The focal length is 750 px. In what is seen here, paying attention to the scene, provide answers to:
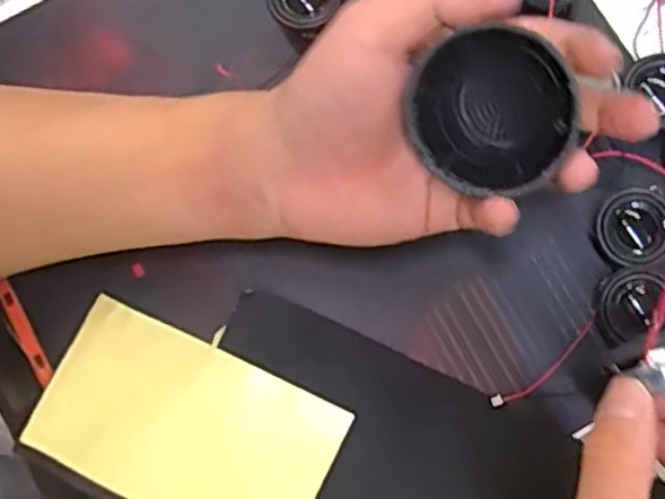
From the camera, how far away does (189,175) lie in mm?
301

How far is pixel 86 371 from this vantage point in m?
0.36

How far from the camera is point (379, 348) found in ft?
1.13

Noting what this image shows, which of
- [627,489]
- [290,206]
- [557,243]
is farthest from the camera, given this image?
[557,243]

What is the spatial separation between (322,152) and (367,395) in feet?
0.40

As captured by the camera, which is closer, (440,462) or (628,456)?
(628,456)

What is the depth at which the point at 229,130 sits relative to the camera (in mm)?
299

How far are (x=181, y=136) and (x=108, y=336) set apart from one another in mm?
106

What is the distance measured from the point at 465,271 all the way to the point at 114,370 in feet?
0.53

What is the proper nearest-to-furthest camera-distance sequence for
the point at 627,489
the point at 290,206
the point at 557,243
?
the point at 627,489 < the point at 290,206 < the point at 557,243

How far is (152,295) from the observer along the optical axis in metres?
0.36

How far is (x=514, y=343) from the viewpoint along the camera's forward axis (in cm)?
33.9

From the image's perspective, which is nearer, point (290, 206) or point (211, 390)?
point (290, 206)

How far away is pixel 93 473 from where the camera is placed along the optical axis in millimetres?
344

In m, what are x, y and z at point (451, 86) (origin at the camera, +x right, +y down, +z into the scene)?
(0.045, -0.061, 0.278)

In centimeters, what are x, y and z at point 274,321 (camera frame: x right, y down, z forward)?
(-2.5, 3.2, 34.8)

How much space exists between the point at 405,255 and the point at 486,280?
0.04 metres

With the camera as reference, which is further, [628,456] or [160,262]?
[160,262]

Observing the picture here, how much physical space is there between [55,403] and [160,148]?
5.08 inches

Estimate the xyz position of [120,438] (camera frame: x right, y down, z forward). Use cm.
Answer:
(-9.0, 8.2, 34.7)

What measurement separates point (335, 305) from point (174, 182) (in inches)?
3.66

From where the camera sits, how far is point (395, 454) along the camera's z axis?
34.0 cm

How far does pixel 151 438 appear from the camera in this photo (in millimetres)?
347
